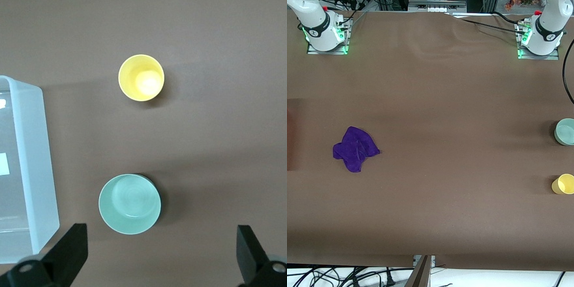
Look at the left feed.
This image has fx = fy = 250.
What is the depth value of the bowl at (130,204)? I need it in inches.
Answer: 20.7 inches
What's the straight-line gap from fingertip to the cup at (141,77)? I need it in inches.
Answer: 14.3 inches
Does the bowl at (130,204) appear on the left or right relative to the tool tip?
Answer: left
